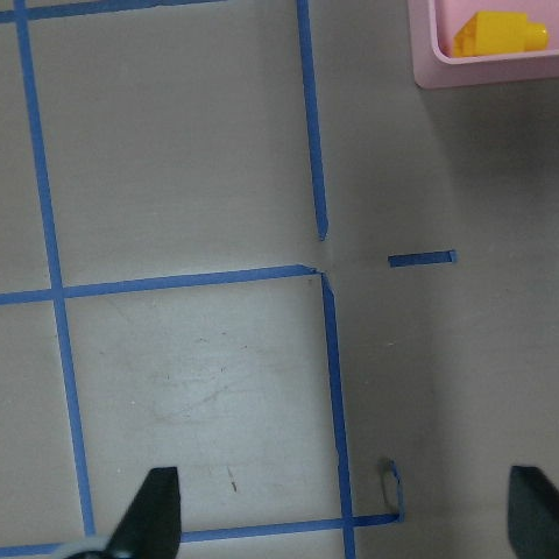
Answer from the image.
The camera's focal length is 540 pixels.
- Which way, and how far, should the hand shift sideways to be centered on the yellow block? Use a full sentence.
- To line the gripper up with the yellow block, it needs to move 12.5cm right.
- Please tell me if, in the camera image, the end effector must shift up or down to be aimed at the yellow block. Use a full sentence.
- The gripper, to aim squarely at the yellow block, must move in the image up.
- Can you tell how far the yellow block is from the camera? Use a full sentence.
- From where the picture was taken, the yellow block is about 39.9cm away.
